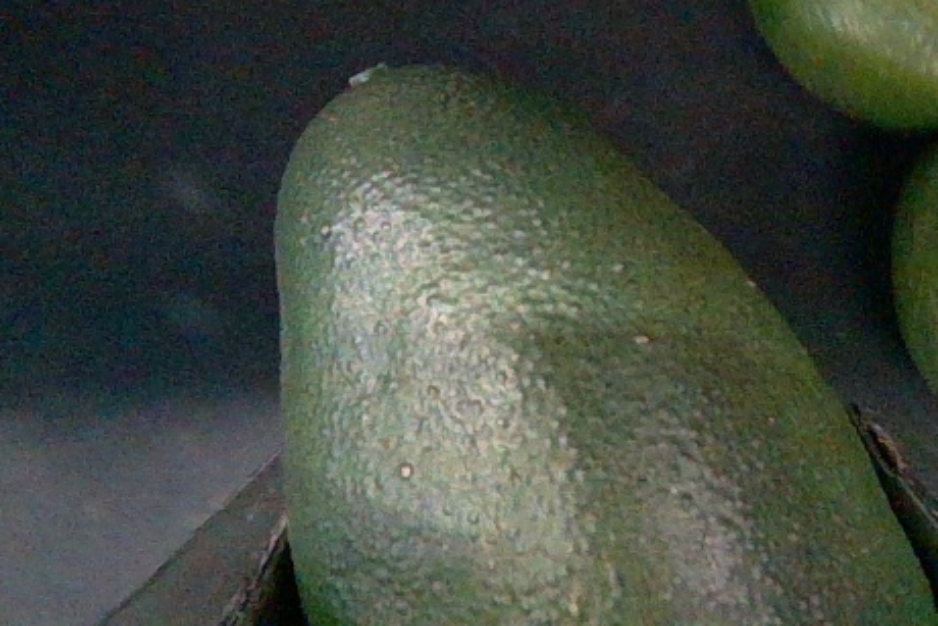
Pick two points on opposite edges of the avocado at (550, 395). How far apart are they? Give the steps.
Real size: about 5.0 cm
Edges: (282, 395), (832, 395)
Size in pixels = 832 - 282 = 550 px
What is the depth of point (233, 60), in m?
0.263
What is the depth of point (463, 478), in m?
0.063
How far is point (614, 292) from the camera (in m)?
0.067
